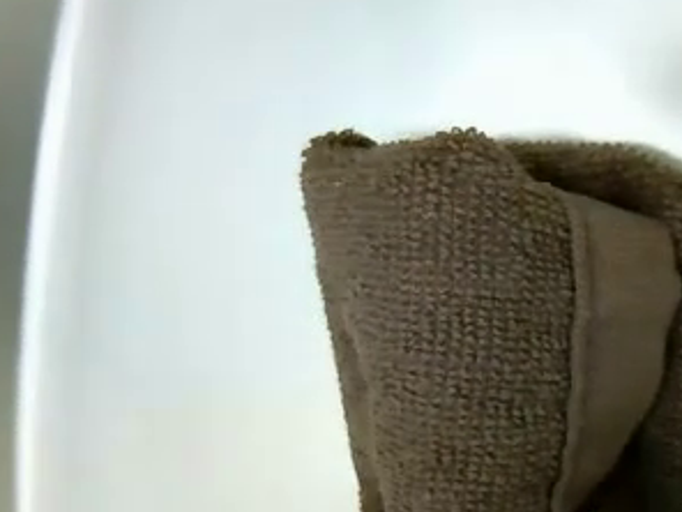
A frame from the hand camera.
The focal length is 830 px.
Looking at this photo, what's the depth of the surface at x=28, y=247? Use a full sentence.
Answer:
The picture puts the surface at x=28, y=247 at a depth of 8 inches.
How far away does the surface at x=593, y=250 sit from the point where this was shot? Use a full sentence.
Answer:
The surface at x=593, y=250 appears at a camera distance of 4 inches.
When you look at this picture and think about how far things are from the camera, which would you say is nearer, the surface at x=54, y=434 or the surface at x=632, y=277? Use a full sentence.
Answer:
Between the surface at x=54, y=434 and the surface at x=632, y=277, the one closer to the camera is the surface at x=632, y=277.
